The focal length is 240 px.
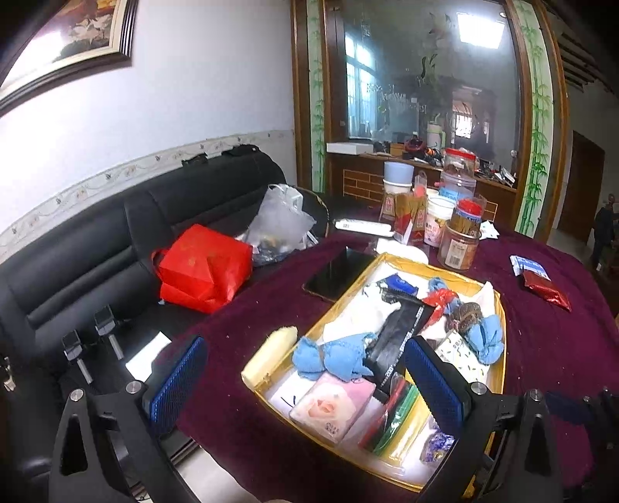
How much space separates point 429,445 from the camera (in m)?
0.156

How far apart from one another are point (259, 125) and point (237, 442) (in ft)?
5.666

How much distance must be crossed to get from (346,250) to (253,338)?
263 millimetres

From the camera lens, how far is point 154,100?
2.693 ft

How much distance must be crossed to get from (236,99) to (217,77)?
210 millimetres

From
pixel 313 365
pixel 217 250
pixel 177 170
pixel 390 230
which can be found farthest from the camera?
pixel 177 170

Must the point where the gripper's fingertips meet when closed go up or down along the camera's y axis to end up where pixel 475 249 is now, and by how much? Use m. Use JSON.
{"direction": "up", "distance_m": 0.071}

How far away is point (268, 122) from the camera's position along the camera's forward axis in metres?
1.474

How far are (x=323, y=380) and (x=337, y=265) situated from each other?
24.2 centimetres

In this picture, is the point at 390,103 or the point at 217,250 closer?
the point at 217,250

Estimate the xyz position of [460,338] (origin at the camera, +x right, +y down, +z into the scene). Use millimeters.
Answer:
(189, 87, 237)

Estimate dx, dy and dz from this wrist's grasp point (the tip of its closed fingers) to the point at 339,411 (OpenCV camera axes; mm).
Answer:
(32, 98, 60)

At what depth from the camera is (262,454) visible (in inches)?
6.73

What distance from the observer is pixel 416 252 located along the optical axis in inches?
18.61

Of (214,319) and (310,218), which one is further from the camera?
(310,218)

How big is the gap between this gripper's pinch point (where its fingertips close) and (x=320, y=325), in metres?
0.145

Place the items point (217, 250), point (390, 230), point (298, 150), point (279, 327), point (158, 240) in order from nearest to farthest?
point (279, 327) < point (390, 230) < point (217, 250) < point (158, 240) < point (298, 150)

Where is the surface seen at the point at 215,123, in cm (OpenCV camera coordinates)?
(-54.9, -87.2, 118.0)

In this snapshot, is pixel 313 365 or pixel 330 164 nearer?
pixel 313 365

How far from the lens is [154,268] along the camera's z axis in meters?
0.823

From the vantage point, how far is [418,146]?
1127 millimetres

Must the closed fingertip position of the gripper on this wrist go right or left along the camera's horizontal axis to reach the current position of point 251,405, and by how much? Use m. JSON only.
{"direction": "left", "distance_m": 0.057}

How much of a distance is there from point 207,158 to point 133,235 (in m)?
0.678

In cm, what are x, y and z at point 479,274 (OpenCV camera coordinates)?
(36.0, 1.6, 39.7)

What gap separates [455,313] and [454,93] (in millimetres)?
1389

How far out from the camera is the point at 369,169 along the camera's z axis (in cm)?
131.0

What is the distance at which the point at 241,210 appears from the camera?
123.2 cm
